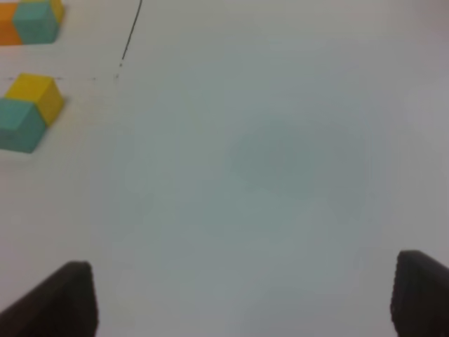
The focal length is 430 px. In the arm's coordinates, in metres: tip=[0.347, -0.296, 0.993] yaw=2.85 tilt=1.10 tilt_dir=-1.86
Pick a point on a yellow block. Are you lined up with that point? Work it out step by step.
Yellow block: pixel (34, 95)
Going straight down, the gripper lands: below the image
Offset right in the image ≈ -0.188 m
Offset up in the image ≈ 0.291 m
Image right, in the arm's axes = (cos(yaw), sin(yaw)) = (cos(2.85), sin(2.85)) = (-0.958, 0.287)
Image up, in the arm's axes = (-sin(yaw), cos(yaw)) = (-0.287, -0.958)
Move = offset right * image right + offset up * image up = -0.188 * (-0.958, 0.287) + 0.291 * (-0.287, -0.958) = (0.097, -0.333) m
New position = tip + move = (0.347, -0.296) + (0.097, -0.333) = (0.444, -0.629) m
Distance to move = sqrt(0.097^2 + (-0.333)^2) = 0.347 m
Lined up (within 0.02 m)? 0.347 >= 0.02, so no
